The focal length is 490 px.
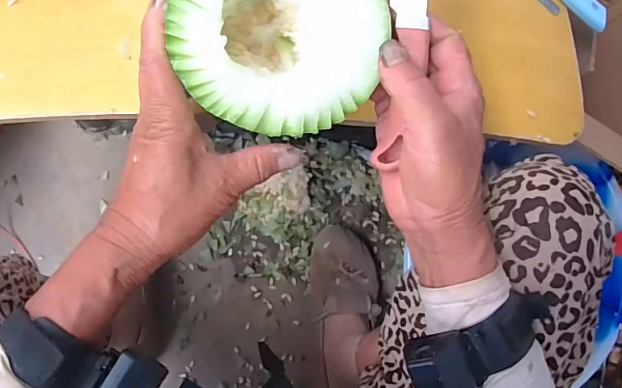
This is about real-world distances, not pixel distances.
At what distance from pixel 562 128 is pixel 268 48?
270 millimetres

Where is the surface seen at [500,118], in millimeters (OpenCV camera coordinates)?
(161, -66, 390)

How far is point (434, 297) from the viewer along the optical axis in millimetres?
278

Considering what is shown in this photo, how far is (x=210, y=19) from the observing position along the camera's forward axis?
0.797 ft

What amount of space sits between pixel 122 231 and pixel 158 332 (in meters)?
0.393

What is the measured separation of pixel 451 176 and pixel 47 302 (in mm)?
222

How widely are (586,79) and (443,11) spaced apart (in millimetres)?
374

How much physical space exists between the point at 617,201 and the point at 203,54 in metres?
0.608

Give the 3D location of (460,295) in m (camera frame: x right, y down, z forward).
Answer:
(0.087, 0.055, 0.265)

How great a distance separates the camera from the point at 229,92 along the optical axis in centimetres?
25.5

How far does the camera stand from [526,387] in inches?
10.39

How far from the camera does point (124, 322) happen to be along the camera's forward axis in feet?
1.653

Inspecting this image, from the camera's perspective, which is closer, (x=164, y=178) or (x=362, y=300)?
(x=164, y=178)

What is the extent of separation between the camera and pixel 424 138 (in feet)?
0.800

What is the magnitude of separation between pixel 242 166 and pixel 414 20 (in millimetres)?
133

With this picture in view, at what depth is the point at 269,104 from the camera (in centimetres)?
26.2

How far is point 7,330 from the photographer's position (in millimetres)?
216

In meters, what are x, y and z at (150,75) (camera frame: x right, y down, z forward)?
(-0.086, -0.067, 0.251)

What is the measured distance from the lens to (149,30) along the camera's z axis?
250mm
